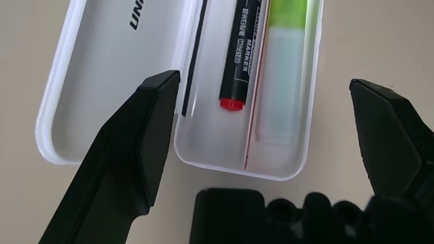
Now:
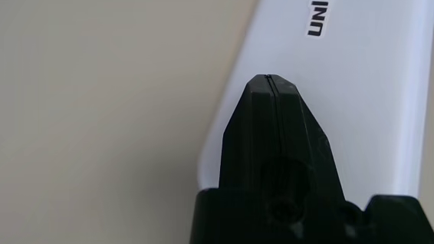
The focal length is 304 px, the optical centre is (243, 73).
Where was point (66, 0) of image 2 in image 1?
[36, 30]
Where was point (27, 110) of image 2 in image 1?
[33, 127]
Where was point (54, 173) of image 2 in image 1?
[66, 169]
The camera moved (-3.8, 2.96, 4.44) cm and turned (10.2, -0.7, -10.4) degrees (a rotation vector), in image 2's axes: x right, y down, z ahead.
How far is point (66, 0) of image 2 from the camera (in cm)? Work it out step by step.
Same point in image 1: (36, 30)
Lens distortion: small
Corrected for the turn = (36, 30) rotated by (-10.2, 0.7, 10.4) degrees = (51, 49)
Parallax in y = 49 - 0 = 49 px
Pixels from centre = 49 - 73 = -24 px
Depth = (focal length * move down - pixels from centre * move ahead) / parallax = (304 * 2.96 - (-24) * 4.44) / 49 = (899.84 - (-106.56)) / 49 = 1006.4 / 49 = 20.5 cm
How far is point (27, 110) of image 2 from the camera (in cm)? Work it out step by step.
Same point in image 1: (33, 127)
Lens distortion: small
Corrected for the turn = (33, 127) rotated by (-10.2, 0.7, 10.4) degrees = (19, 144)
Parallax in y = 144 - 110 = 34 px
Pixels from centre = 144 - 73 = 71 px
Depth = (focal length * move down - pixels from centre * move ahead) / parallax = (304 * 2.96 - 71 * 4.44) / 34 = (899.84 - 315.24) / 34 = 584.6 / 34 = 17.2 cm
